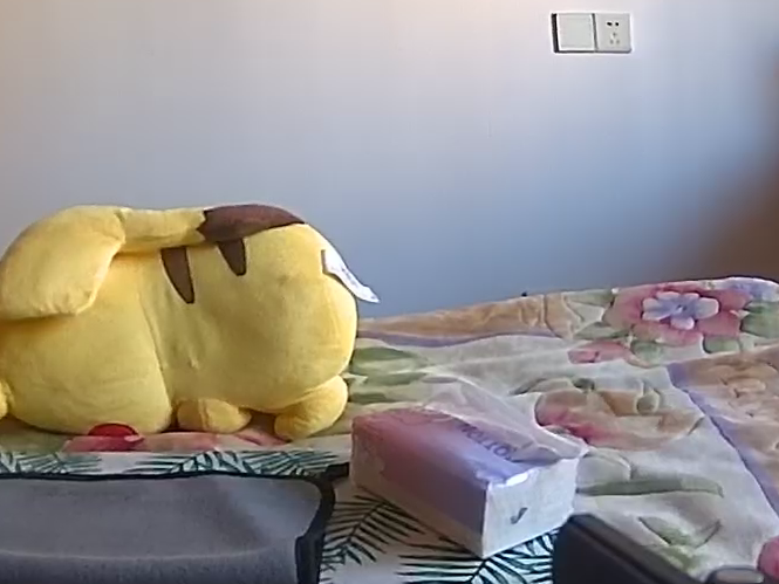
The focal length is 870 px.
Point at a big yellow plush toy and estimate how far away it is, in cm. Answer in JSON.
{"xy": [147, 321], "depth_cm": 81.8}
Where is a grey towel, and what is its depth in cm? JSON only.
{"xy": [211, 537], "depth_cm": 55.3}
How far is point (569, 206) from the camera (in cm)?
172.7
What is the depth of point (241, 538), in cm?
54.6
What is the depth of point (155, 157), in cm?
180.2
